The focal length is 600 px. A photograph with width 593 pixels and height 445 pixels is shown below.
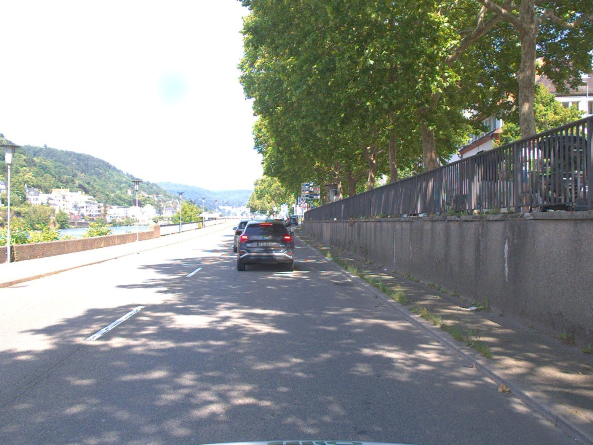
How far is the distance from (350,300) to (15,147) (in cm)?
1551

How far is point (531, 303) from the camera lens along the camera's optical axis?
7.99 meters

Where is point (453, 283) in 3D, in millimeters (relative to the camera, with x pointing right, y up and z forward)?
(2958, -1096, 11322)

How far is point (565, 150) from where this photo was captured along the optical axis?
7.40 metres

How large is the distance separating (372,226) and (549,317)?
13.3m

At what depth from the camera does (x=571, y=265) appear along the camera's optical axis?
695cm

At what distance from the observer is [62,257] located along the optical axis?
26.5m

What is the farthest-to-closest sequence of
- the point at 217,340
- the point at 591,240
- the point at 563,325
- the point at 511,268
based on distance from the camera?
the point at 511,268 > the point at 217,340 > the point at 563,325 > the point at 591,240

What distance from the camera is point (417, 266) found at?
14176mm

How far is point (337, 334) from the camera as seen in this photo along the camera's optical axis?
815cm

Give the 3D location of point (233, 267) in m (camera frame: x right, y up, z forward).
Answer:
(-2.15, -1.44, 20.29)

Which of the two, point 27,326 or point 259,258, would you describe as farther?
point 259,258

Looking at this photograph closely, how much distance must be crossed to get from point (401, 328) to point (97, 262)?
56.7ft

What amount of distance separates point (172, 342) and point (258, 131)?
5681 cm

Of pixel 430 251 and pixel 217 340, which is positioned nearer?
pixel 217 340

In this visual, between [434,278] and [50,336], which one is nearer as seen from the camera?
[50,336]

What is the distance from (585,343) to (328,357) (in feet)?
9.24

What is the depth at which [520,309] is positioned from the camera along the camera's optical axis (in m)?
8.35

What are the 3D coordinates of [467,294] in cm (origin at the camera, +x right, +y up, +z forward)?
(298, -121, 1054)

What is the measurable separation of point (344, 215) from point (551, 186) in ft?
72.6

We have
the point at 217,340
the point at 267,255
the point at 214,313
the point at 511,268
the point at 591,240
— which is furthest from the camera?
the point at 267,255

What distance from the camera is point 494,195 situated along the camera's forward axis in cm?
980

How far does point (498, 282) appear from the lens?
9.18m
